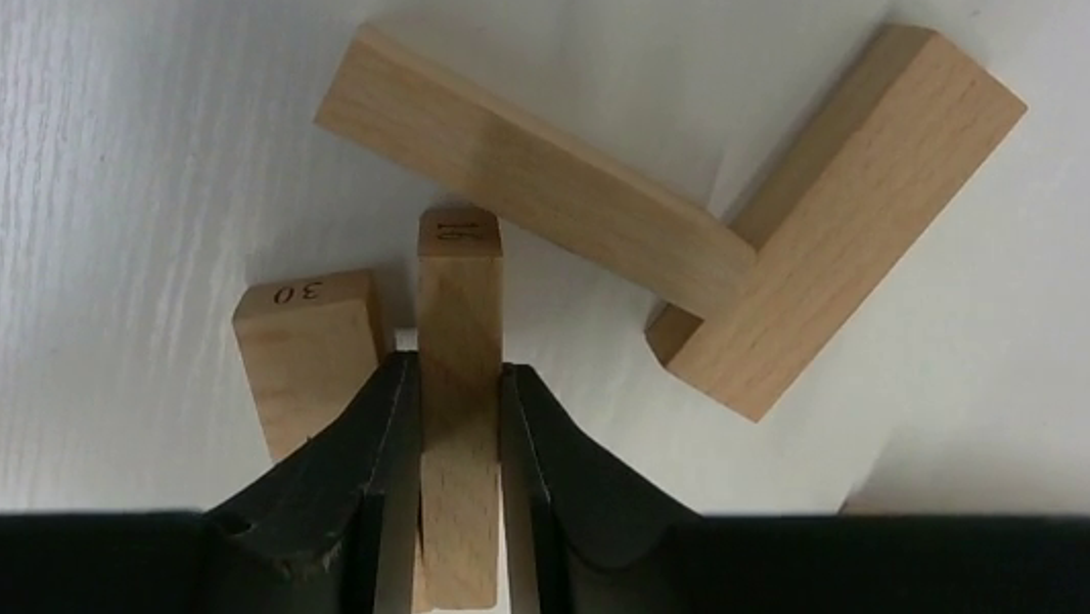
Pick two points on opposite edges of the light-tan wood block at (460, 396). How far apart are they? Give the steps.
Real size ≈ 7.6 cm
Edges: (460, 209), (460, 608)
Size in pixels = 608 - 209 = 399 px
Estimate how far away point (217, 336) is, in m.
0.157
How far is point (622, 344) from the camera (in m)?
0.164
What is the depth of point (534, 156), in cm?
12.8
